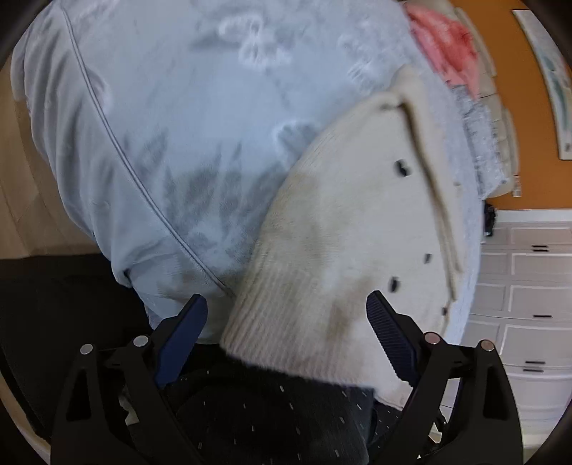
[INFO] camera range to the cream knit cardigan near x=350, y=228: 6.1 in
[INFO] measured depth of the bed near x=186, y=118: 3.9 in
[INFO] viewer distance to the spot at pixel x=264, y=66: 5.0 in
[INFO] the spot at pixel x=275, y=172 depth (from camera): 5.3 in
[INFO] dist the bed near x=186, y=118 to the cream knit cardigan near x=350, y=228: 5.0 in
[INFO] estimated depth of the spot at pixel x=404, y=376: 2.5 in
